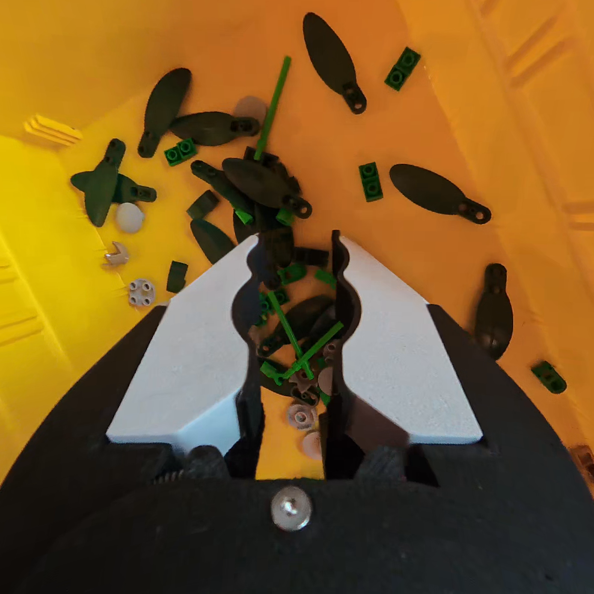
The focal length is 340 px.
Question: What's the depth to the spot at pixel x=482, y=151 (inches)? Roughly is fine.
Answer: Roughly 5 in from the viewpoint.

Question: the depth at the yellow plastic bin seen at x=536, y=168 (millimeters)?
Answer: Looks like 107 mm.

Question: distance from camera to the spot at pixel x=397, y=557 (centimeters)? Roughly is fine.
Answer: Roughly 5 cm.

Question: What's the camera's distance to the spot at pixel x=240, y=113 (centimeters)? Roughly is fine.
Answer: Approximately 16 cm.

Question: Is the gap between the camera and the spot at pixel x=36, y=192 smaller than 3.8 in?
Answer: no

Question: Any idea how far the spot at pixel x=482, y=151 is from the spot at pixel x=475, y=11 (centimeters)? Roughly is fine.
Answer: That's roughly 5 cm.

